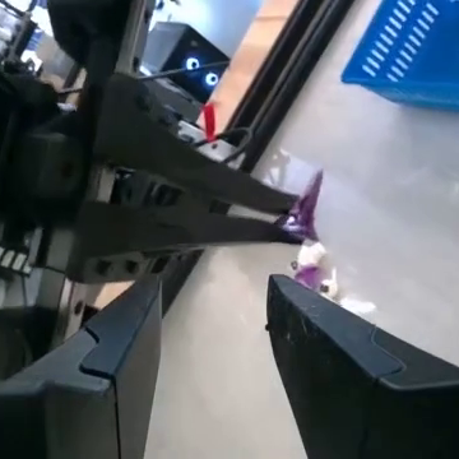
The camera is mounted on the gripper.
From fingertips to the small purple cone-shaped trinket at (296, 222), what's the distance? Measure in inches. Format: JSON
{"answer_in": 1.7}

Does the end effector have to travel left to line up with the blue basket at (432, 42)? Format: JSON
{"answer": false}

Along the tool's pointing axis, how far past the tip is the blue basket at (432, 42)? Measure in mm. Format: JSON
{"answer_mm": 280}

